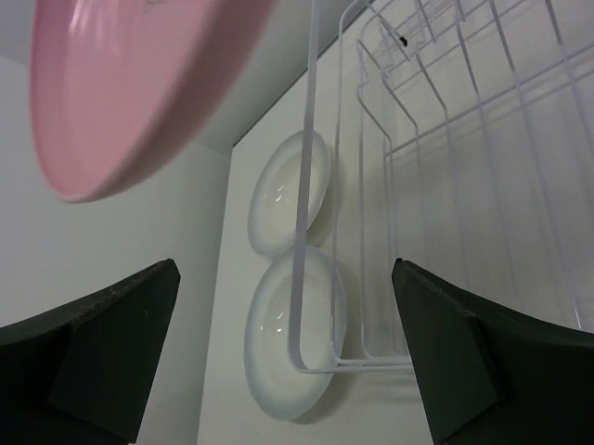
Of the white bowl at [285, 393] and the pink plate at [131, 74], the object with the larger distance to the gripper's fingertips is the white bowl.
the rack at [462, 111] is the destination; in depth from the camera, the pink plate at [131, 74] goes farther
For the rack at [462, 111] to get to the white bowl at [285, 393], it must be dragged across the image to the left.
Sliding the white bowl at [285, 393] over to the rack at [462, 111] would move it in the image in this vertical direction: up.
